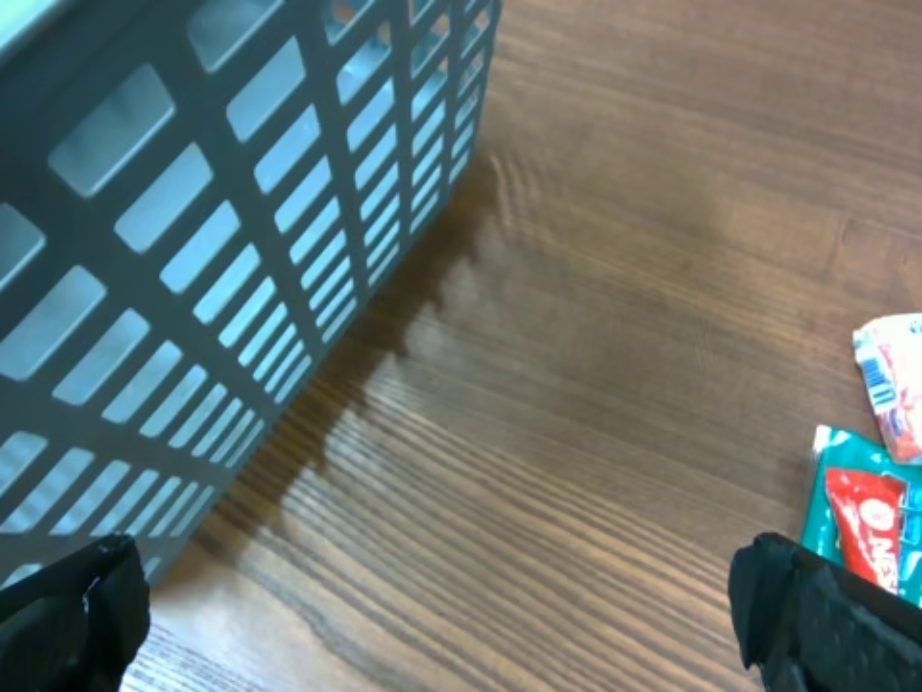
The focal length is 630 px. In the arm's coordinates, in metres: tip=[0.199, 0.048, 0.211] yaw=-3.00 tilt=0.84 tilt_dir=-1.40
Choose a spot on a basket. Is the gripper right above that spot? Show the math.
Basket: at (56, 425)
Going straight down, the gripper lands at: (462, 587)
Error right in the image ≈ -0.099 m
Error up in the image ≈ 0.035 m
Image right, in the arm's axes = (cos(yaw), sin(yaw)) = (cos(-3.00), sin(-3.00)) = (-0.990, -0.141)
Image up, in the arm's axes = (-sin(yaw), cos(yaw)) = (0.141, -0.990)
Move = error right * image right + error up * image up = -0.099 * (-0.990, -0.141) + 0.035 * (0.141, -0.990) = (0.103, -0.021) m
New position = tip + move = (0.199, 0.048) + (0.103, -0.021) = (0.302, 0.027) m
Distance to move = sqrt(0.103^2 + (-0.021)^2) = 0.105 m
Lined up (within 0.02 m)? 0.105 >= 0.02, so no
